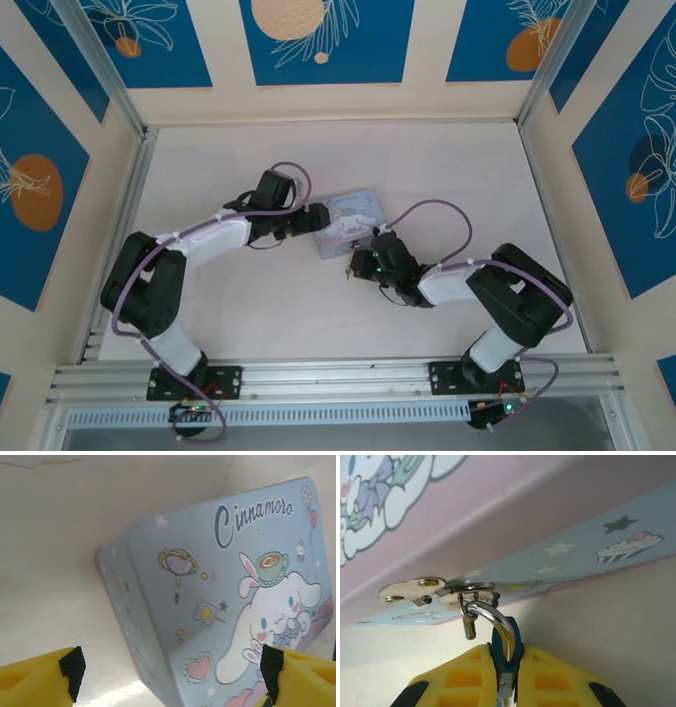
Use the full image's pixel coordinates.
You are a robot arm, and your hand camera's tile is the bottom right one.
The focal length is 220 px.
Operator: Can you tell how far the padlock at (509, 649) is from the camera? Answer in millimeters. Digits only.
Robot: 78
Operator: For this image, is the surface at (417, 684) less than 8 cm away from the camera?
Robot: Yes.
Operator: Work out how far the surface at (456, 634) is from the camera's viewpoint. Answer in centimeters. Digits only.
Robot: 14.1
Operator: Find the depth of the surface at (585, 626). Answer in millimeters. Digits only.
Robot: 95
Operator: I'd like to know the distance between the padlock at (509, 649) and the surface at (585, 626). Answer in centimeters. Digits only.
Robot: 3.8
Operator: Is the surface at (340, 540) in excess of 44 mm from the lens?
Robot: Yes.
